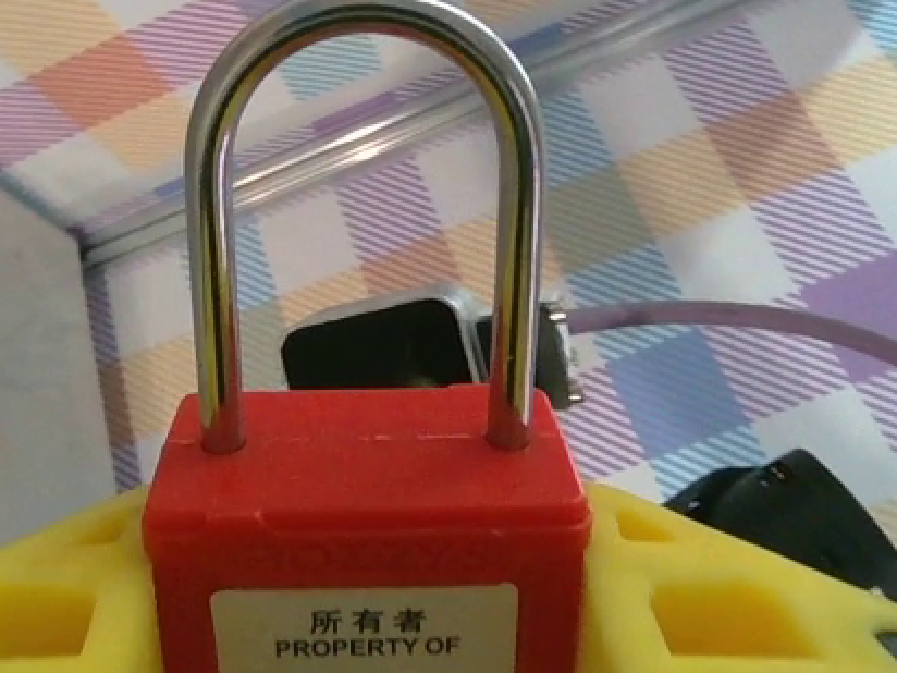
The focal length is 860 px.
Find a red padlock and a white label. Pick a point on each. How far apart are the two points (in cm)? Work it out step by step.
Red padlock: at (366, 580), depth ≈ 7.3 cm
White label: at (366, 656), depth ≈ 7.6 cm
Gap across the image ≈ 0.8 cm
Depth gap = 7.6 − 7.3 = 0.3 cm
Total distance = √(gap across the image² + depth gap²) = √(0.8² + 0.3²) = 0.9 cm
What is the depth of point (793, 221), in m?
0.75
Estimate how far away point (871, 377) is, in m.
0.68
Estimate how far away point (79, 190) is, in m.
0.82
